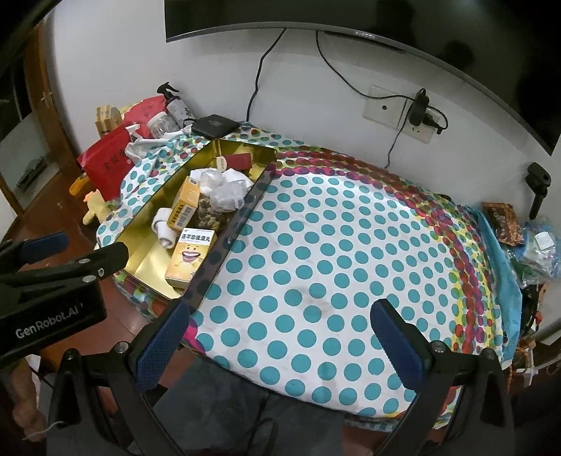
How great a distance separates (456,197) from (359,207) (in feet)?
1.097

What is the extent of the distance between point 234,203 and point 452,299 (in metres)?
0.402

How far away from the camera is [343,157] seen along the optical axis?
0.507 meters

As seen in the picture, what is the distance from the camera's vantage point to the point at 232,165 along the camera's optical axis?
355mm

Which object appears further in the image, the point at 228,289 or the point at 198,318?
the point at 228,289

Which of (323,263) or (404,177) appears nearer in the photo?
(323,263)

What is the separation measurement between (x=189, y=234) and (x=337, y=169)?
354 mm

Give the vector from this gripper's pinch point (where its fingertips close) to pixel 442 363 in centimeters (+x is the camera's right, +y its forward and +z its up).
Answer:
(5.8, -7.7, -0.9)

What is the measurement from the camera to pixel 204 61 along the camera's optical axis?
43.6cm

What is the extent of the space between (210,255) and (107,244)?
0.808 ft

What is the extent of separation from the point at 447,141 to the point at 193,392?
2.340ft

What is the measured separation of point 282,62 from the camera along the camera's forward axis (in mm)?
391

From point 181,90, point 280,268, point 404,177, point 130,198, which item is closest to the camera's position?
point 280,268

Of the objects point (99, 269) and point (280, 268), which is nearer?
point (99, 269)

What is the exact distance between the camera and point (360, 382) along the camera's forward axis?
0.217 meters

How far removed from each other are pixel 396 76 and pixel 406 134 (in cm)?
14.3

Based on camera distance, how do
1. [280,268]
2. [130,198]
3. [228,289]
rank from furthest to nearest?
[130,198] → [280,268] → [228,289]

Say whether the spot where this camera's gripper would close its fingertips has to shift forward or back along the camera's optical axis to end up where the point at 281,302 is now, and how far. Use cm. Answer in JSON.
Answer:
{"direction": "forward", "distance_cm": 15.3}

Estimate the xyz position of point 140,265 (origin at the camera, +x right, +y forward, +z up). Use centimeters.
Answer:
(-22.3, 29.2, -4.4)

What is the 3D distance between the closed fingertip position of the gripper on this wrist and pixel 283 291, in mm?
168

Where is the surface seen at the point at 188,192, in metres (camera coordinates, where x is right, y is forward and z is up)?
(-0.138, 0.301, 0.070)

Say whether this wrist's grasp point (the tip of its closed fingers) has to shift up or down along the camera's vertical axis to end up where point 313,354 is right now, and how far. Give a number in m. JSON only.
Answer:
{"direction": "down", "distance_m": 0.109}

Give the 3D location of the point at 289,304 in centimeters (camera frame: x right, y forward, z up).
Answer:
(1.2, 28.2, -8.9)

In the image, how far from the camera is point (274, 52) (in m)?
0.375

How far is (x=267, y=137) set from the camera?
0.543 metres

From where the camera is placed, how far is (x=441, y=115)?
12.57 inches

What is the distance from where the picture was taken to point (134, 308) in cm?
82.6
